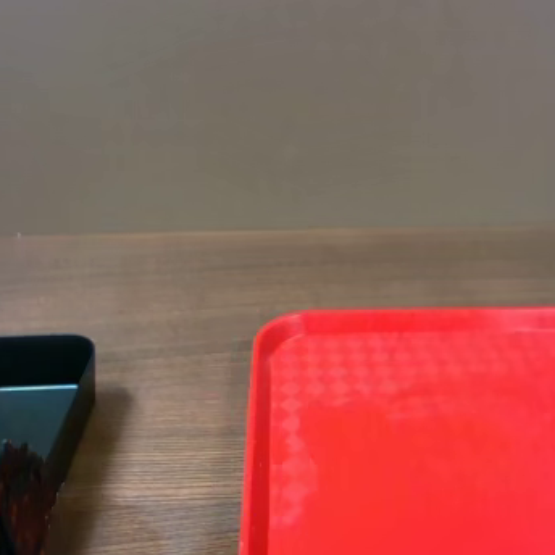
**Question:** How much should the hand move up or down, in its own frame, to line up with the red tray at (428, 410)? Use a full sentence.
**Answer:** The up/down move of the end effector in its own frame that lines it up with the red tray at (428, 410) is 15.7 cm down.

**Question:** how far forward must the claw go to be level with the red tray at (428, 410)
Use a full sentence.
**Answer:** The approach depth from the fingertips to the red tray is about 21.4 cm.

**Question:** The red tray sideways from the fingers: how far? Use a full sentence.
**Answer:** In the left-right direction, the red tray is displaced from the claw by 8.1 cm right.

